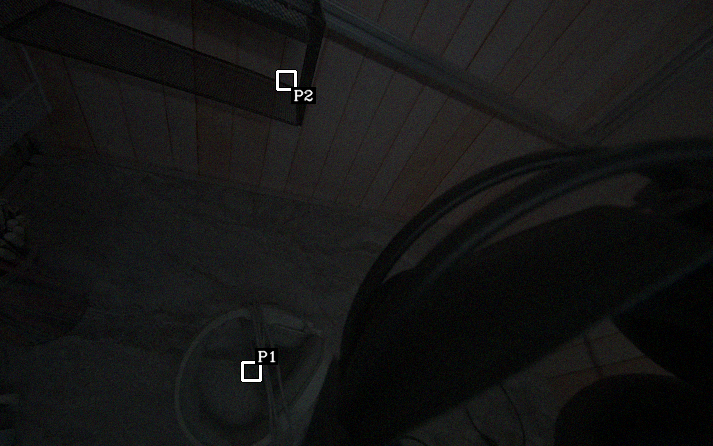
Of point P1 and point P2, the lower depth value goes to point P1.
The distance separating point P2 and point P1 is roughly 19.2 inches.
